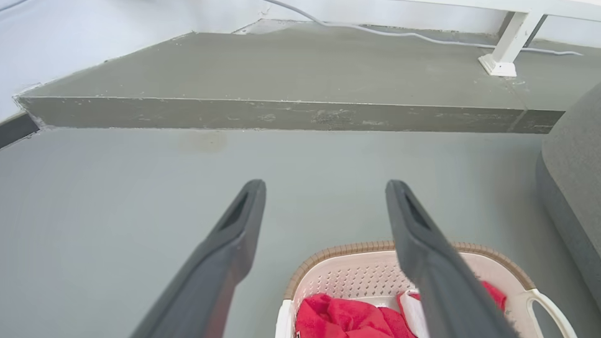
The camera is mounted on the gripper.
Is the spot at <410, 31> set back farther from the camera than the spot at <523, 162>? yes
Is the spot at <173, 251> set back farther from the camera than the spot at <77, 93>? no
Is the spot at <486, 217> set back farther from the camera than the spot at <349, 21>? no
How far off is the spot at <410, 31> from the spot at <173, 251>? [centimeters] 78.3 cm
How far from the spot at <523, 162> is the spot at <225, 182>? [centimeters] 60.6 cm
